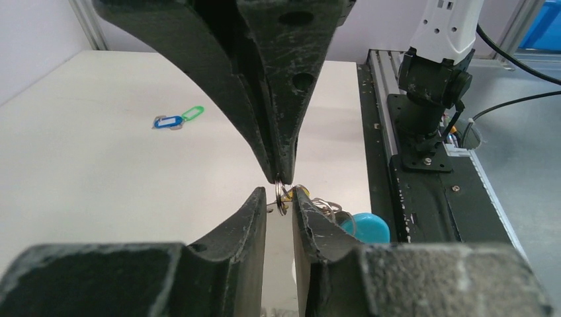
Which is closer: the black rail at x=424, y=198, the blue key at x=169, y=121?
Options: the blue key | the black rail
the black rail
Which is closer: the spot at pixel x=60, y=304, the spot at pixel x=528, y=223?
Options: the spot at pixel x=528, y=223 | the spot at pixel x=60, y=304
the spot at pixel x=60, y=304
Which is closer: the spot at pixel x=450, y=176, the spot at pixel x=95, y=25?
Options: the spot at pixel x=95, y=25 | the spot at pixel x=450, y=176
the spot at pixel x=450, y=176
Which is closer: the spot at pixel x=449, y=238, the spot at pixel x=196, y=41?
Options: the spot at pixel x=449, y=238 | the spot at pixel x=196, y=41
the spot at pixel x=196, y=41
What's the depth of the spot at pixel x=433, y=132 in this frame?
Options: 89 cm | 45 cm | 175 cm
45 cm
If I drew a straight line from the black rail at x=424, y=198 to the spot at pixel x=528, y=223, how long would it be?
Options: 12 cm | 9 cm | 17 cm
12 cm
